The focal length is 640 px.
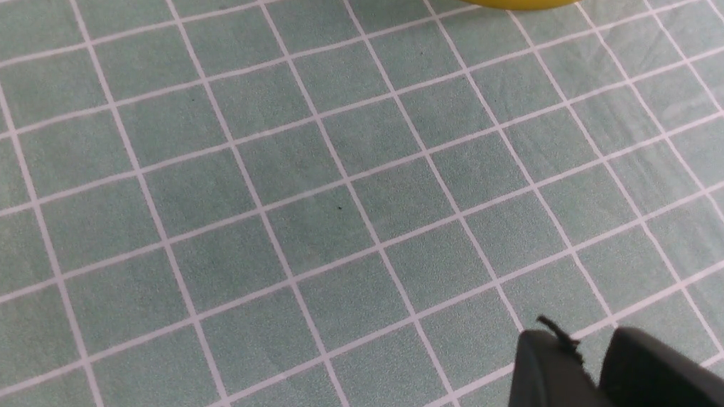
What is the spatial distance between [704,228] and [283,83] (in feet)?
0.822

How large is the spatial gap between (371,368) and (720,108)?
0.943 feet

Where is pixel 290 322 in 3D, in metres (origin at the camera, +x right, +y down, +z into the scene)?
(-0.033, 0.056, 0.296)

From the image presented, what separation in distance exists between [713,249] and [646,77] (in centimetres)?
11.7

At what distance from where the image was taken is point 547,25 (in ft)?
1.363

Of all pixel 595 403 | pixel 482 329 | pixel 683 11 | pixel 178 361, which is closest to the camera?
pixel 595 403

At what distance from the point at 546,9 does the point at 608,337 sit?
8.25 inches

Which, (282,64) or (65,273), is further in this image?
(282,64)

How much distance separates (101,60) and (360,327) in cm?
19.2

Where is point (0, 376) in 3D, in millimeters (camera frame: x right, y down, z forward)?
(-149, 71, 259)

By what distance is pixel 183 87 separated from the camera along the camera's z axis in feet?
1.103

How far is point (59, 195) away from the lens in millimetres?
297

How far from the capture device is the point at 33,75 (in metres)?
0.320

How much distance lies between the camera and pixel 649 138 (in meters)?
0.394

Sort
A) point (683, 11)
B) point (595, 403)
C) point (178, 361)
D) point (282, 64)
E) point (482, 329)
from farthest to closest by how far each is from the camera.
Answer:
point (683, 11), point (282, 64), point (482, 329), point (178, 361), point (595, 403)

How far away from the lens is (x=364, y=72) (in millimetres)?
368

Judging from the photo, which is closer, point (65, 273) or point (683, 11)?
point (65, 273)

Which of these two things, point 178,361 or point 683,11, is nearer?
point 178,361

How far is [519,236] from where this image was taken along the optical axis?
1.129ft

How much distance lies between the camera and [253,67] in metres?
0.351

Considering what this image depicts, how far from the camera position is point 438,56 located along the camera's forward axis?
0.384 metres

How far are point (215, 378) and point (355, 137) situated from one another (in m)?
0.146

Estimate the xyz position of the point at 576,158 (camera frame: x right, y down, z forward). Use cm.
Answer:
(12.3, -2.6, 37.5)
